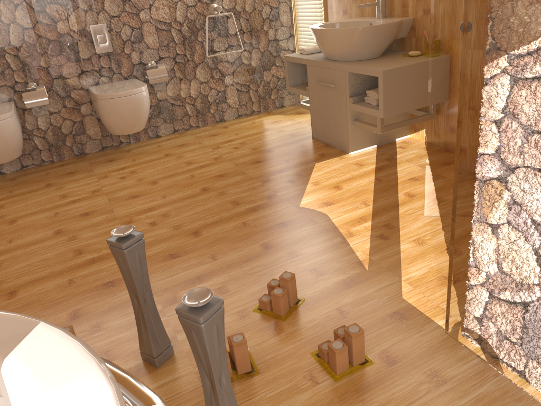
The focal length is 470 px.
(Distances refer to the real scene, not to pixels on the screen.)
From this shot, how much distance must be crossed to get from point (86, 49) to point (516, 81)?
3197mm

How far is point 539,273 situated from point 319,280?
85 centimetres

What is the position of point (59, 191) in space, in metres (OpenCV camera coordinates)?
(-1.38, -0.08, 3.06)

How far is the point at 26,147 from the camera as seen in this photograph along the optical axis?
3491mm

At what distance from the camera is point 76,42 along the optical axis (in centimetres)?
341

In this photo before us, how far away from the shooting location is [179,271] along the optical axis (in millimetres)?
2009

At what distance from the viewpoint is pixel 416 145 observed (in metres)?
3.07

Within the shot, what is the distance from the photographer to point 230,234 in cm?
225

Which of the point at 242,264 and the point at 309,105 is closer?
the point at 242,264

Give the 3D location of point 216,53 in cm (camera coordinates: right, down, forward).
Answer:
(-45, -125, 390)

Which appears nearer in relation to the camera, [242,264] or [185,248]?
[242,264]

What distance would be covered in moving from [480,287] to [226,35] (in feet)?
10.5

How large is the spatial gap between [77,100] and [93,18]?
23.8 inches

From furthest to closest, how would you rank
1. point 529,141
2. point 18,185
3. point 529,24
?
point 18,185 > point 529,141 > point 529,24

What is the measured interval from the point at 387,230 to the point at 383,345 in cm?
75

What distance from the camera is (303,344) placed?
4.99 ft

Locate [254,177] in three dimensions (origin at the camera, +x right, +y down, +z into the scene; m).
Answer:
(-0.10, -0.16, 2.89)

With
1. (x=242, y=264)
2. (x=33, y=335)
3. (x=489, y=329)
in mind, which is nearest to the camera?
(x=33, y=335)

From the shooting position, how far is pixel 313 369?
56.0 inches

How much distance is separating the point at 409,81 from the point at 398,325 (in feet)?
5.24

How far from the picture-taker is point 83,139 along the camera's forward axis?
365 cm

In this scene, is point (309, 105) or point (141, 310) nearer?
point (141, 310)

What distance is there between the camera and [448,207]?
2107 mm
